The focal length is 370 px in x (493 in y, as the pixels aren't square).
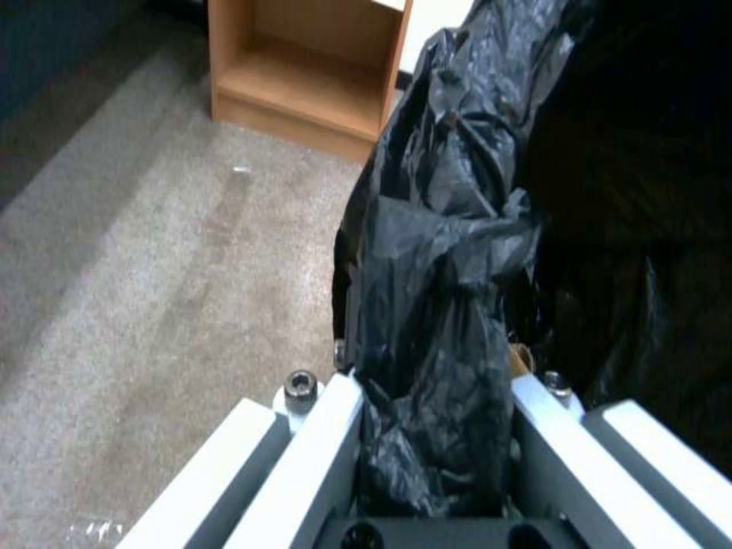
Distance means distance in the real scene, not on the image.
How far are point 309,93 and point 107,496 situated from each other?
2.315 feet

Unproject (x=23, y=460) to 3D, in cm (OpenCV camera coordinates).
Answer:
(-38.1, 15.8, 41.7)

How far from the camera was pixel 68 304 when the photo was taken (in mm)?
531

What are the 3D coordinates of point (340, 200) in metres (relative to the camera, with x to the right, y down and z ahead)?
(-0.049, -0.112, 0.785)

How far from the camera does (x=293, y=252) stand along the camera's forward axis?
0.685 meters

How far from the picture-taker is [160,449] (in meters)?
0.455

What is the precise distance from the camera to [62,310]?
52.5 centimetres

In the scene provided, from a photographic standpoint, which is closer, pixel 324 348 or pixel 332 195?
pixel 324 348

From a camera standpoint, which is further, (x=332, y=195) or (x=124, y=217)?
(x=332, y=195)

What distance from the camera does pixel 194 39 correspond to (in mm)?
1049

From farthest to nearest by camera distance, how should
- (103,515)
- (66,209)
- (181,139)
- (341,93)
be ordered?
(341,93) → (181,139) → (66,209) → (103,515)

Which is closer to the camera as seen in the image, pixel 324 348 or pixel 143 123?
pixel 324 348

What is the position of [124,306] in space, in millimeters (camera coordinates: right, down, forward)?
(-352, 38, 549)

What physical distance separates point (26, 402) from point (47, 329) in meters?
0.083

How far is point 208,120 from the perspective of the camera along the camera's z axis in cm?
85.2

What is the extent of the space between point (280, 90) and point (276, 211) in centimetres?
25.9

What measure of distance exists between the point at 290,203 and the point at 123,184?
303 mm

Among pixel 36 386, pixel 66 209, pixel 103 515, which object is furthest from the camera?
pixel 66 209

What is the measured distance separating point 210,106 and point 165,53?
8.64 inches

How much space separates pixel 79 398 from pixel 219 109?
0.554m

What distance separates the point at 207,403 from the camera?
0.499 metres

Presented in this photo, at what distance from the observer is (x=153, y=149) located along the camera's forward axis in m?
0.756

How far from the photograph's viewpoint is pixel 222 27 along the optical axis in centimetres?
78.5
